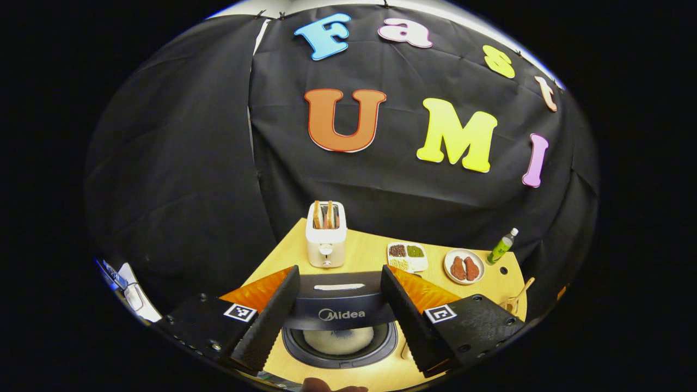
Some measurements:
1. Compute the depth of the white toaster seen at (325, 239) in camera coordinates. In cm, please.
43.2 cm
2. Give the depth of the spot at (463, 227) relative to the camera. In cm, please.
64.0 cm
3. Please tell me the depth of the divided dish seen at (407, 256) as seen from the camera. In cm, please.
56.4 cm
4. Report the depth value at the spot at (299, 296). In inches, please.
4.9 in
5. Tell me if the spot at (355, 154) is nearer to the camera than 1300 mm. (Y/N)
Y
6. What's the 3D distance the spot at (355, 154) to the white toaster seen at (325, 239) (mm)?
359 mm
